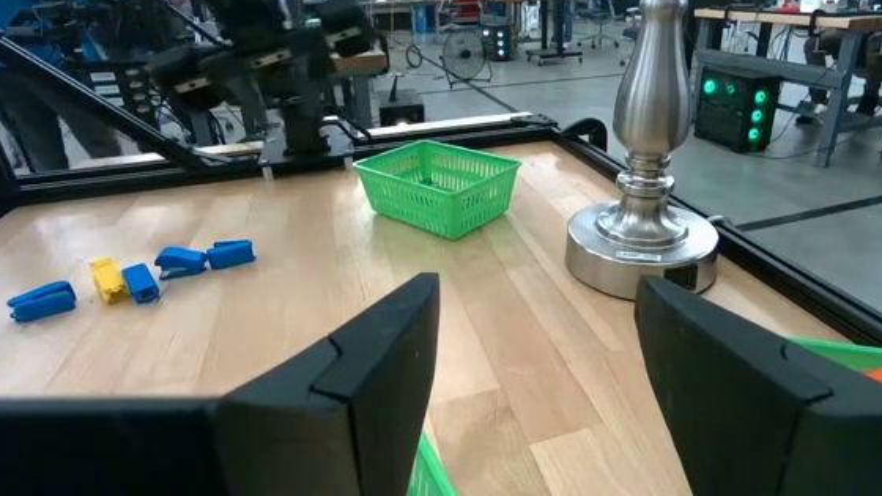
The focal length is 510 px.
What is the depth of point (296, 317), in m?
0.393
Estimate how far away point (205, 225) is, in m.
0.552
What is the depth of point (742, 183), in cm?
265.8
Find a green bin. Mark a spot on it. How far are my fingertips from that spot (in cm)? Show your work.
Where the fingertips would meet: pixel (546, 301), depth ≈ 10.9 cm
Green bin: pixel (437, 203), depth ≈ 48.8 cm
Ahead = object depth - fingertip depth = 48.8 - 10.9 = 37.9 cm
Right of the fingertips ≈ -6.7 cm
Down from the fingertips ≈ -2.8 cm
Total distance = √(ahead² + right² + down²) = √(37.9² + (-6.7)² + (-2.8)²) = 38.6 cm
